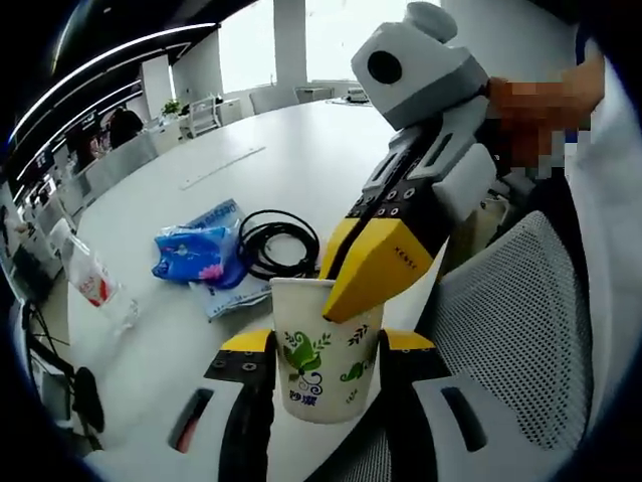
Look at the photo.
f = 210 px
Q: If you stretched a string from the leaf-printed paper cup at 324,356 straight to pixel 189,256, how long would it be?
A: 24.9 cm
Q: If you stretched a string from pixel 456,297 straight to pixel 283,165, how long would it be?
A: 46.0 cm
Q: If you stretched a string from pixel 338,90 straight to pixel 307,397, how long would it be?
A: 292.5 cm
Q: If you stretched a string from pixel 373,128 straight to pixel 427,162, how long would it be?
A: 81.6 cm
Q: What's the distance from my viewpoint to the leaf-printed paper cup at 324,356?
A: 8.7 cm
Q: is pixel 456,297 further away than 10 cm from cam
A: Yes
